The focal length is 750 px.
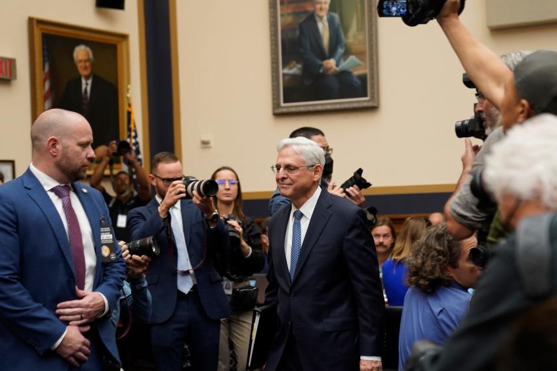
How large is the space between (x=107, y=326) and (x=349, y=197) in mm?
1558

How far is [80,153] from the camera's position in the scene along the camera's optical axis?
314cm

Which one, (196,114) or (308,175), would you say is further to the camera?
(196,114)

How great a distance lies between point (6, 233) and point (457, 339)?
2.09m

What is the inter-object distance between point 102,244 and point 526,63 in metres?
2.06

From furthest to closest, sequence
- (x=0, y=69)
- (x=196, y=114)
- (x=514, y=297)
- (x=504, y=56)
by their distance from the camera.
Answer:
(x=196, y=114)
(x=0, y=69)
(x=504, y=56)
(x=514, y=297)

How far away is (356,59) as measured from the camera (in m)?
7.99

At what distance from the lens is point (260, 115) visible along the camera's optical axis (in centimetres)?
842

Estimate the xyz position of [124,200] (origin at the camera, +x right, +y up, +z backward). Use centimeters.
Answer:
(-150, -15, -734)

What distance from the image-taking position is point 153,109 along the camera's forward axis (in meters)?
8.70

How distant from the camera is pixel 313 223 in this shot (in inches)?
138

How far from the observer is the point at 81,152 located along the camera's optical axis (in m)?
3.15

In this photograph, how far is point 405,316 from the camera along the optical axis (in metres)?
3.11

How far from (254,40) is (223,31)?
0.41 m

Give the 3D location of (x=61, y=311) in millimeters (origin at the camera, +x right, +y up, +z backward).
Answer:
(-852, -494, -2966)

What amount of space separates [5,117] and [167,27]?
92.9 inches

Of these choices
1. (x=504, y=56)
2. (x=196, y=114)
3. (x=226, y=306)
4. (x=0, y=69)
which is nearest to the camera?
(x=504, y=56)

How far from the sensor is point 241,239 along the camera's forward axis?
4.41 meters

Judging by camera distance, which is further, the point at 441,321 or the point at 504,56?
the point at 441,321

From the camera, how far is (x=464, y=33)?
7.63ft

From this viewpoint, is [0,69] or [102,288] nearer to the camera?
[102,288]

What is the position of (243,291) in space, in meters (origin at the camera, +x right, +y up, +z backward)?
(-0.23, -0.70, -4.96)

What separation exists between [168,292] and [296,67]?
443 centimetres
